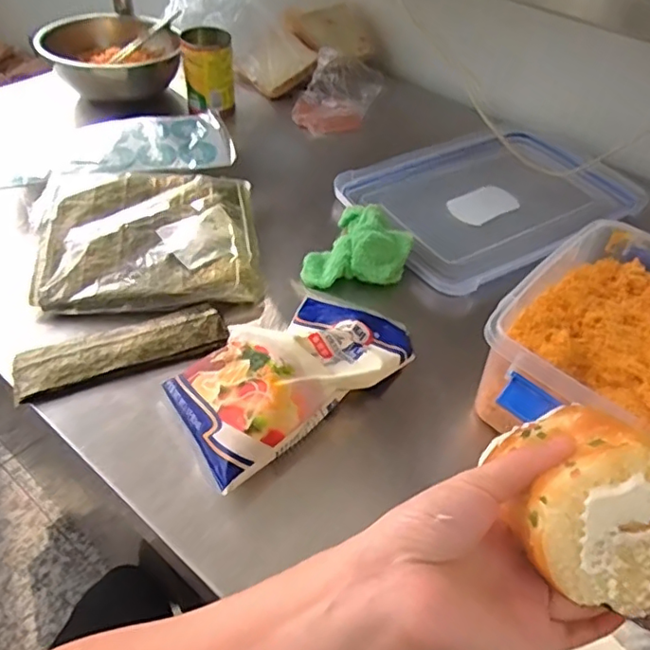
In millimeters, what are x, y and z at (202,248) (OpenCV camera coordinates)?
(-134, -83, 631)

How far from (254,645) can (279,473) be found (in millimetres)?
233

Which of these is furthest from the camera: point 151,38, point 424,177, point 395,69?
point 395,69

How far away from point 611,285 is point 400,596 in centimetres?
41.4

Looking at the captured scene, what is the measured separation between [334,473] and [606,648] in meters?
0.228

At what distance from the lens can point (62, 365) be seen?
1.763 ft

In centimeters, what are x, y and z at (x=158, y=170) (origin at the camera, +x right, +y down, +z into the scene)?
(-20.9, -19.5, 72.4)

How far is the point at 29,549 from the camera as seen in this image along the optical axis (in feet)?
4.150

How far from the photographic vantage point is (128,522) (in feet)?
4.199

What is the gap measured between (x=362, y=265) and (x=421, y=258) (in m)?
0.095

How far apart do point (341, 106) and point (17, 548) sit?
1.143 meters

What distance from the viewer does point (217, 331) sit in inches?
22.83

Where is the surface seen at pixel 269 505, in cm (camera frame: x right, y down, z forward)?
(-4.5, 14.7, 47.0)

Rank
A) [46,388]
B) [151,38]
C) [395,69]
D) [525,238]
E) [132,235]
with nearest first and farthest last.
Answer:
[46,388]
[132,235]
[525,238]
[151,38]
[395,69]

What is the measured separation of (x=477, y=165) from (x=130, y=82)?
548mm

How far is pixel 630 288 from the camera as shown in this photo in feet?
1.783

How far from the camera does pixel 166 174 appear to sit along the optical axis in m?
0.716

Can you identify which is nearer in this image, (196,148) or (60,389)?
(60,389)

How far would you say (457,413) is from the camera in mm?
525

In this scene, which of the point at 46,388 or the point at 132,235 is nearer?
the point at 46,388

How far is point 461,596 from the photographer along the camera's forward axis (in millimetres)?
257

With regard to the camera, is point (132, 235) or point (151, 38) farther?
point (151, 38)

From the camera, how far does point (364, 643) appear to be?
9.72 inches
